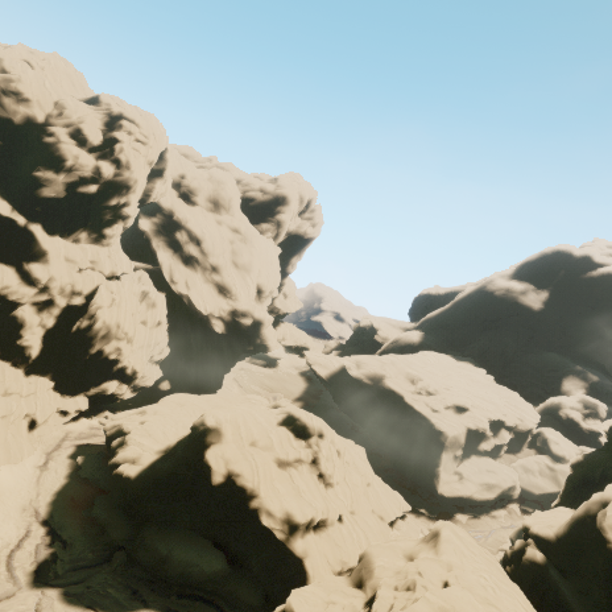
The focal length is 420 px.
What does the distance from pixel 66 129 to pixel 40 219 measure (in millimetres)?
11393

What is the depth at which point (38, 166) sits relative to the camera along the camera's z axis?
4434 centimetres

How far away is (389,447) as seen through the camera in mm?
61546

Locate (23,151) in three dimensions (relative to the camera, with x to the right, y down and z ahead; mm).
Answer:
(-32518, -17662, 46977)

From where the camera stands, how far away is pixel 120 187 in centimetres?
4911

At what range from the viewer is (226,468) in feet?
95.1

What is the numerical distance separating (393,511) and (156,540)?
23.3 meters

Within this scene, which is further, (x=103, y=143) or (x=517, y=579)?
(x=103, y=143)

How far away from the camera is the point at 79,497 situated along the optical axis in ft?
109

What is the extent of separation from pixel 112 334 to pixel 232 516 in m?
26.8

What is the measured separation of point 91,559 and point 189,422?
45.1 feet

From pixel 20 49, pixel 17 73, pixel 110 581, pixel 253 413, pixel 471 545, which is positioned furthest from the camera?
pixel 20 49

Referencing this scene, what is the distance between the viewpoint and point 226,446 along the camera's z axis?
1185 inches

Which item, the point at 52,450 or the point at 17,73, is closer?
the point at 52,450

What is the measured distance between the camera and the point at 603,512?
81.9 feet

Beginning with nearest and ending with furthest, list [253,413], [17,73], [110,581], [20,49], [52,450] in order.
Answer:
[110,581]
[253,413]
[52,450]
[17,73]
[20,49]

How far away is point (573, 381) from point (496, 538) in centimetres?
3905

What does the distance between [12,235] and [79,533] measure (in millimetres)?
31304

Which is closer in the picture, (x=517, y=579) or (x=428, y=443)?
(x=517, y=579)

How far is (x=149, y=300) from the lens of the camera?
56214mm

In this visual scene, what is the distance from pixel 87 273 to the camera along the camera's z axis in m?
46.7

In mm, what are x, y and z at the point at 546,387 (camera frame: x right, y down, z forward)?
(43054, 14894, 78995)

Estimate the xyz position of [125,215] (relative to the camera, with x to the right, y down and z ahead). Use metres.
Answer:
(-22.37, -11.05, 51.17)
